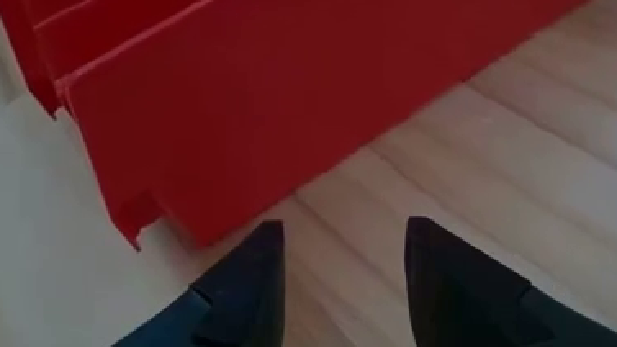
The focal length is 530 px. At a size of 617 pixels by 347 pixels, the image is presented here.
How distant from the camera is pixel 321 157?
0.727ft

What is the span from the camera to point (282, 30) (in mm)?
169

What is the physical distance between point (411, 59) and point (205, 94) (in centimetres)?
8.9

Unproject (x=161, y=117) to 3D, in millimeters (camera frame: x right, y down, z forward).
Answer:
(-47, -18, 166)

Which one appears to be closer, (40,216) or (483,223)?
(483,223)

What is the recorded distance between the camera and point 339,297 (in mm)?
190

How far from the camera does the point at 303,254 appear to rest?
0.205 meters

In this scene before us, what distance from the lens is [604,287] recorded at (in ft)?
0.570

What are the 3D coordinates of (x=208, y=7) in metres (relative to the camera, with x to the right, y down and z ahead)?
(-0.029, -0.048, 0.150)

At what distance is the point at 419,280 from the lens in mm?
93

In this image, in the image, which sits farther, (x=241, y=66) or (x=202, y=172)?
(x=202, y=172)

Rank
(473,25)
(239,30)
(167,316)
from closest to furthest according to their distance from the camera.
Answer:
(167,316) → (239,30) → (473,25)

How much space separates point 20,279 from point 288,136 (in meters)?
0.135

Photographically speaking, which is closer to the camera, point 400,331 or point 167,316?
point 167,316

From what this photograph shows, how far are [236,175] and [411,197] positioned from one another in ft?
0.225

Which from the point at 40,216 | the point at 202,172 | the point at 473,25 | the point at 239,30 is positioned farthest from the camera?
the point at 40,216

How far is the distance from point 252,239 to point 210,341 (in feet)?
0.108

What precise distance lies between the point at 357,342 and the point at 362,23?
10.9 centimetres

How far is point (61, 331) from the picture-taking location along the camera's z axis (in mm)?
206

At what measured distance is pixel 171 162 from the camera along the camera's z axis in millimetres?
179

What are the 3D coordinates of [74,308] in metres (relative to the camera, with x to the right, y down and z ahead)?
(-0.095, 0.054, 0.212)

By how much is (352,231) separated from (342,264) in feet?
0.047

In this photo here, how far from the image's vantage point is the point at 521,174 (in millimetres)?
207
